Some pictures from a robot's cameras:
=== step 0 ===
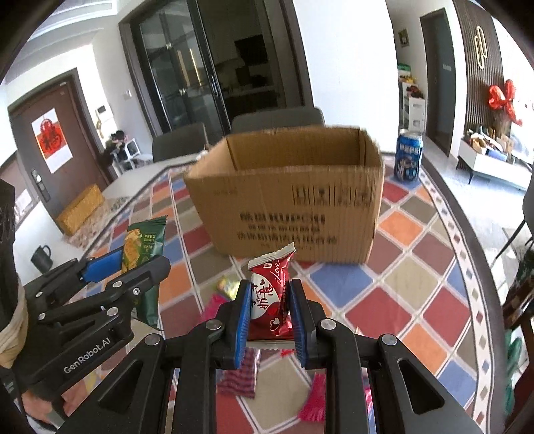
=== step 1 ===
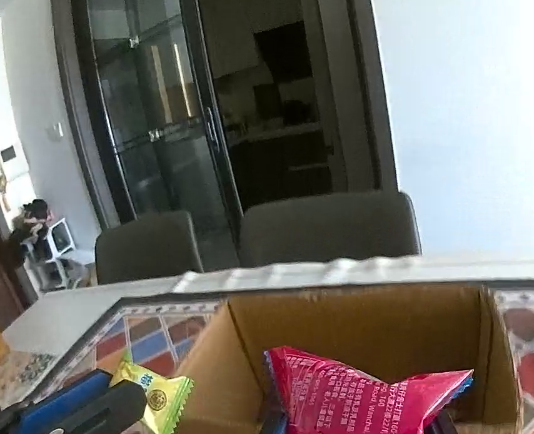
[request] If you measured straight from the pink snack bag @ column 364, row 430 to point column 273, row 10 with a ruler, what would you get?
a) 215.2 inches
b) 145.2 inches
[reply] b) 145.2 inches
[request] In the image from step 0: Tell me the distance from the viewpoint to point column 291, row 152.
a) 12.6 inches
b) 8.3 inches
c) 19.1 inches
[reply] a) 12.6 inches
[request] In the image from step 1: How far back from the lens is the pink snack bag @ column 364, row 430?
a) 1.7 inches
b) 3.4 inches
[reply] b) 3.4 inches
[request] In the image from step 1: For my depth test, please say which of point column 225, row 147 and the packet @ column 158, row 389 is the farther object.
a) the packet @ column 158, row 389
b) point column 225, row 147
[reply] b) point column 225, row 147
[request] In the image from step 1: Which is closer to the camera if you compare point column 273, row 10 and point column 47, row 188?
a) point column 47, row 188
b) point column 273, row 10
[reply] a) point column 47, row 188
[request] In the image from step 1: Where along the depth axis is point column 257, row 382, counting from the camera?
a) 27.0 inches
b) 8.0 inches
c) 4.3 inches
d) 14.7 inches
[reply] d) 14.7 inches
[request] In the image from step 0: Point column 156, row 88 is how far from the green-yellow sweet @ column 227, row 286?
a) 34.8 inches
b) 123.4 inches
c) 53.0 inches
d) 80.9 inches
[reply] d) 80.9 inches
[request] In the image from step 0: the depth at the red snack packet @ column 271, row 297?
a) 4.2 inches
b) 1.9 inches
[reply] a) 4.2 inches
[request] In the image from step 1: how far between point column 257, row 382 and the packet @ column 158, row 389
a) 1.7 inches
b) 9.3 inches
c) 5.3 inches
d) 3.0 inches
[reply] b) 9.3 inches
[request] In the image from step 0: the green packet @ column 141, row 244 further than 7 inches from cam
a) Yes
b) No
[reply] b) No
